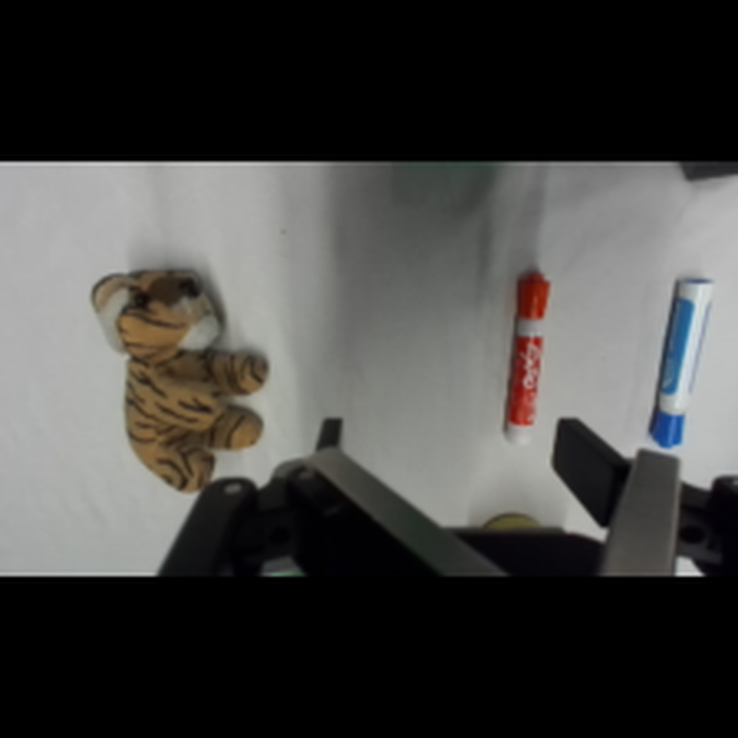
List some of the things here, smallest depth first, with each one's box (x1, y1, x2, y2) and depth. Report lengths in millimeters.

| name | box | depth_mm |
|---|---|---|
| tiger plush toy | [92, 270, 267, 491] | 239 |
| red marker | [507, 273, 550, 445] | 272 |
| blue marker | [652, 280, 715, 448] | 276 |
| yellow round object | [484, 514, 540, 530] | 341 |

